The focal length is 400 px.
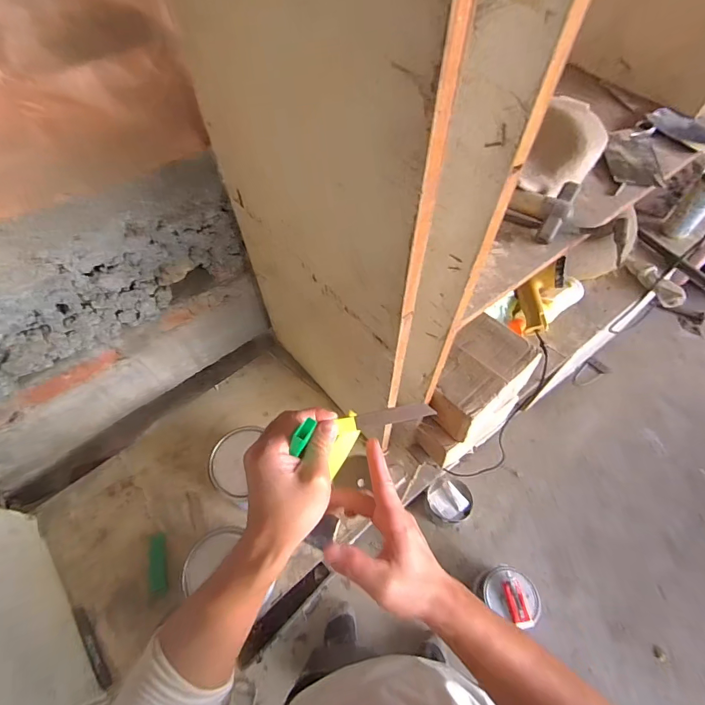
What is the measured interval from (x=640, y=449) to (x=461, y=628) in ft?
4.704

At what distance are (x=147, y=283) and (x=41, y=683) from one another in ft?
1.861

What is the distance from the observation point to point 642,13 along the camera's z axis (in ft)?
2.320

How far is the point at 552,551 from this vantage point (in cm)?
128.1

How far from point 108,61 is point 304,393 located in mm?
603

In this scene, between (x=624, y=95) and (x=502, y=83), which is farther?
(x=624, y=95)

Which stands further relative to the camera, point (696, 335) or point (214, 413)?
point (696, 335)

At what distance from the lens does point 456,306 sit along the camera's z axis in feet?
1.367

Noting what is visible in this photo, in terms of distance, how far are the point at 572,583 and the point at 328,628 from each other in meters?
0.764

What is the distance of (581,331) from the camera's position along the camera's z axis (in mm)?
922

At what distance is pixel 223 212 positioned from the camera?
2.143 feet

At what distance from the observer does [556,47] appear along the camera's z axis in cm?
22.1

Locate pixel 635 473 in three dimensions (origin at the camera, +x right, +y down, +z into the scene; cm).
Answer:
(97.0, 41.7, 136.8)

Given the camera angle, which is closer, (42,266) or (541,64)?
(541,64)

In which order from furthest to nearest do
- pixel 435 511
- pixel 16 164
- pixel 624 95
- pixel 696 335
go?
pixel 696 335
pixel 435 511
pixel 624 95
pixel 16 164

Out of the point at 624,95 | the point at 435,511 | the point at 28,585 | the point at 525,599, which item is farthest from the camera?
the point at 435,511

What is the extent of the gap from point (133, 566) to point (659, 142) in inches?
44.03

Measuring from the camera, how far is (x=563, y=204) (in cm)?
49.7

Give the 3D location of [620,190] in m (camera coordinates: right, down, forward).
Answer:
(0.379, -0.229, 0.569)

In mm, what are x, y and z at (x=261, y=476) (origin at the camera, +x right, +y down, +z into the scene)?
(-72, 99, 312)

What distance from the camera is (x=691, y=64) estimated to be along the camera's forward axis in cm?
66.3

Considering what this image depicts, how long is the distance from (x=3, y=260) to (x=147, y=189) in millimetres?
202

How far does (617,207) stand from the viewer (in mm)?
552
